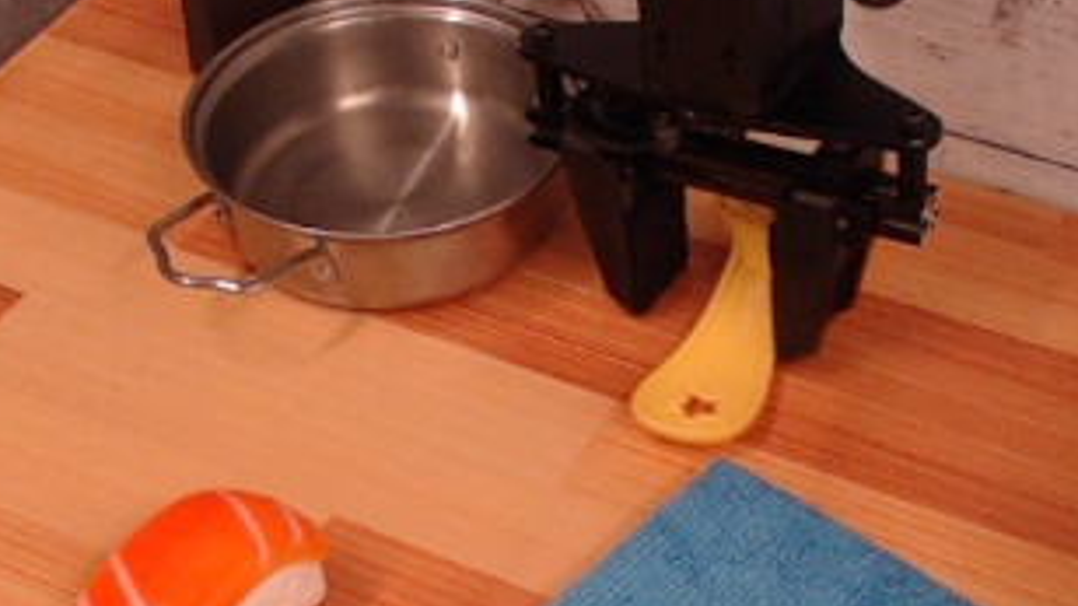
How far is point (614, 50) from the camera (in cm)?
48.3
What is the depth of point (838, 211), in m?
0.46
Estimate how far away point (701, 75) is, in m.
0.46
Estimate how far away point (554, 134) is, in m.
0.50
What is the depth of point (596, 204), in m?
0.50
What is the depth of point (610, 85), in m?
0.48
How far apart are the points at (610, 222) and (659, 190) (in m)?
0.02
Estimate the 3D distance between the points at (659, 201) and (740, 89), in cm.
6.0
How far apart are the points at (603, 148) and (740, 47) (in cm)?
5.0
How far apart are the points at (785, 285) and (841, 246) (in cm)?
1.8
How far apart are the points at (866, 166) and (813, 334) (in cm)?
4.2
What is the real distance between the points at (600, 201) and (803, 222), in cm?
5.3
